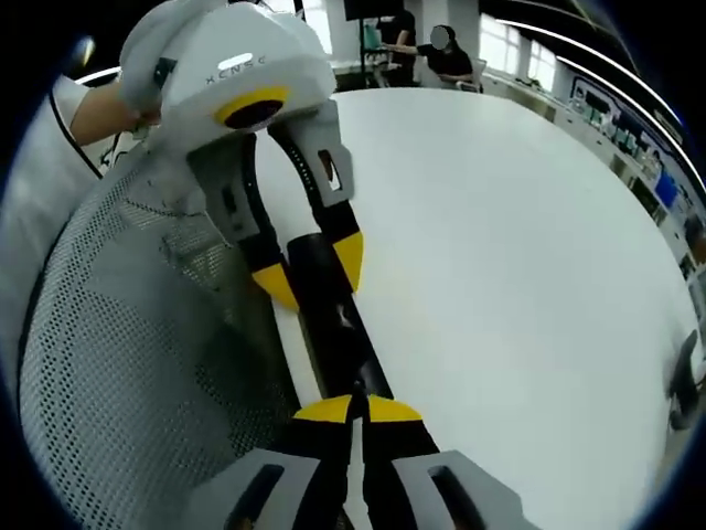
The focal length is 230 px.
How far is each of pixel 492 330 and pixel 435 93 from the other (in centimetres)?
81.6

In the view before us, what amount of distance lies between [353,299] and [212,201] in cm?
12.2

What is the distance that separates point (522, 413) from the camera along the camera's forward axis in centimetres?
11.8

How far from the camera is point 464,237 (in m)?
0.205

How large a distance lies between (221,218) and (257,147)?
33.5cm

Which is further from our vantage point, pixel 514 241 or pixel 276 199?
pixel 276 199

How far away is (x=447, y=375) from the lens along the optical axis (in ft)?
0.467

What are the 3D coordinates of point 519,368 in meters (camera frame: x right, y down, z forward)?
(0.125, 0.066, 0.137)

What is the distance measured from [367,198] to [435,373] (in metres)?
0.188

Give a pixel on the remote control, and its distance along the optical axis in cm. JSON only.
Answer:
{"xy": [337, 321], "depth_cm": 15.6}

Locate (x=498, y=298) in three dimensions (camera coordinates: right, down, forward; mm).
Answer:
(120, 14, 169)

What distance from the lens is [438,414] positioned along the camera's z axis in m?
0.129

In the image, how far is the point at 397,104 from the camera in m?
0.460

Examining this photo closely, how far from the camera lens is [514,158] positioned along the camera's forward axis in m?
0.302

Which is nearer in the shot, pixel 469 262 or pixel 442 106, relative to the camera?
pixel 469 262

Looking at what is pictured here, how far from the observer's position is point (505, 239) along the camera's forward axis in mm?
203

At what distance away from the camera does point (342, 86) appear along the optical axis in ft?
5.274

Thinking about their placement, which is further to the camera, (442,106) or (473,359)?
(442,106)
